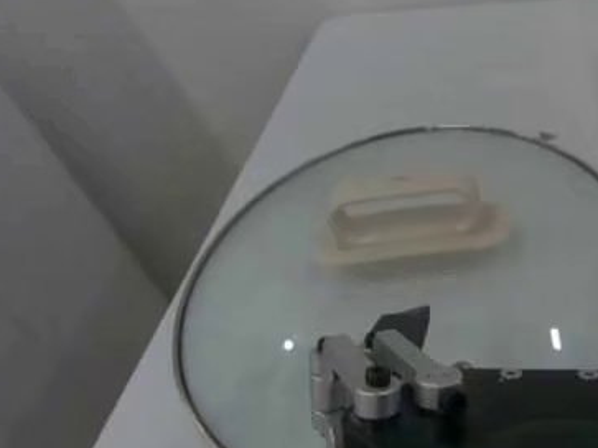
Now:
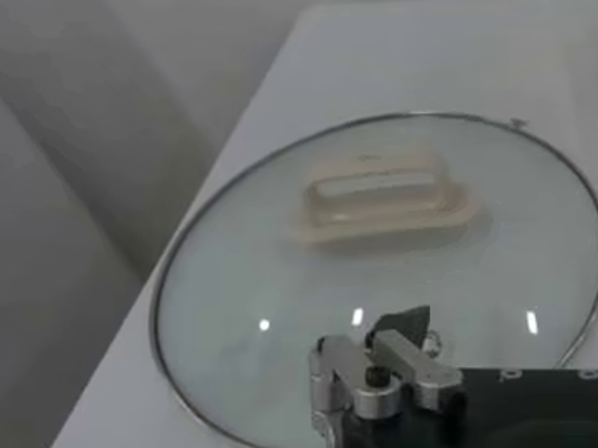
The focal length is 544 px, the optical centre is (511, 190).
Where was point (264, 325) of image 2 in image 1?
[288, 346]
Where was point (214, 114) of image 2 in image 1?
[238, 125]
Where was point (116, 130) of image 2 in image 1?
[141, 142]
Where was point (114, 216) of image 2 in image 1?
[139, 227]
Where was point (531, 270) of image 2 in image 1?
[563, 293]
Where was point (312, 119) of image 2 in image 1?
[335, 133]
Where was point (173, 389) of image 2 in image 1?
[197, 418]
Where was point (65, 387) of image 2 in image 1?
[91, 400]
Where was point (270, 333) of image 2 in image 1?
[296, 359]
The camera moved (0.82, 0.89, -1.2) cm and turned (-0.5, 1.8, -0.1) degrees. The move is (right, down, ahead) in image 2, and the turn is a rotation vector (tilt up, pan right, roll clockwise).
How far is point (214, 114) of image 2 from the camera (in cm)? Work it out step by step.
Match in image 1: (238, 125)
Lens distortion: small
Without the rotation = (238, 125) rotated by (0.5, -1.8, 0.1) degrees = (216, 119)
Disparity in y = 119 - 114 = 5 px, too small to triangulate
Depth ≈ 71.0 cm
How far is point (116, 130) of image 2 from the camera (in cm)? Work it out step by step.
Match in image 1: (141, 142)
Lens distortion: too large to triangulate
Depth ≈ 70.5 cm
